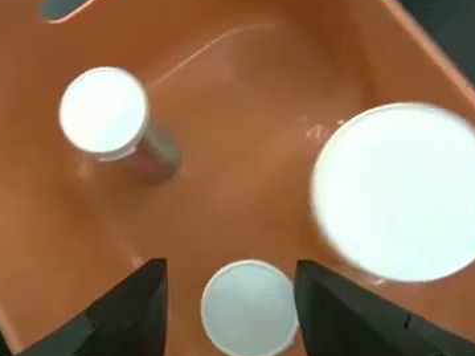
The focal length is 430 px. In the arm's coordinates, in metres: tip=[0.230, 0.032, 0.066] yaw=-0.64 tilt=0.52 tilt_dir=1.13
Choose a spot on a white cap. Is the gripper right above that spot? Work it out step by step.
White cap: pixel (406, 179)
Going straight down, the gripper lands at: (234, 276)
Gap right in the image ≈ 0.047 m
Gap up in the image ≈ 0.026 m
Image right, in the arm's axes = (cos(yaw), sin(yaw)) = (cos(-0.64), sin(-0.64)) = (0.802, -0.597)
Image up, in the arm's axes = (-sin(yaw), cos(yaw)) = (0.597, 0.802)
Move = gap right * image right + gap up * image up = 0.047 * (0.802, -0.597) + 0.026 * (0.597, 0.802) = (0.053, -0.007) m
New position = tip + move = (0.230, 0.032) + (0.053, -0.007) = (0.283, 0.025) m
Length of the move = sqrt(0.053^2 + (-0.007)^2) = 0.053 m
Lined up (within 0.02 m)? 0.053 >= 0.02, so no
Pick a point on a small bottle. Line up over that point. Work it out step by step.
Small bottle: pixel (109, 127)
Going straight down, the gripper lands at: (234, 276)
Gap right in the image ≈ -0.038 m
Gap up in the image ≈ 0.046 m
Image right, in the arm's axes = (cos(yaw), sin(yaw)) = (cos(-0.64), sin(-0.64)) = (0.802, -0.597)
Image up, in the arm's axes = (-sin(yaw), cos(yaw)) = (0.597, 0.802)
Move = gap right * image right + gap up * image up = -0.038 * (0.802, -0.597) + 0.046 * (0.597, 0.802) = (-0.003, 0.060) m
New position = tip + move = (0.230, 0.032) + (-0.003, 0.060) = (0.227, 0.092) m
Length of the move = sqrt((-0.003)^2 + 0.060^2) = 0.060 m
Lined up before the move (within 0.02 m)? 0.060 >= 0.02, so no
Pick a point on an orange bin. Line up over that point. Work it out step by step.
Orange bin: pixel (267, 45)
Going straight down, the gripper lands at: (234, 276)
Gap right in the image ≈ 0.015 m
Gap up in the image ≈ 0.101 m
Image right, in the arm's axes = (cos(yaw), sin(yaw)) = (cos(-0.64), sin(-0.64)) = (0.802, -0.597)
Image up, in the arm's axes = (-sin(yaw), cos(yaw)) = (0.597, 0.802)
Move = gap right * image right + gap up * image up = 0.015 * (0.802, -0.597) + 0.101 * (0.597, 0.802) = (0.072, 0.072) m
New position = tip + move = (0.230, 0.032) + (0.072, 0.072) = (0.302, 0.104) m
Length of the move = sqrt(0.072^2 + 0.072^2) = 0.102 m
Lined up before the move (within 0.02 m)? 0.102 >= 0.02, so no
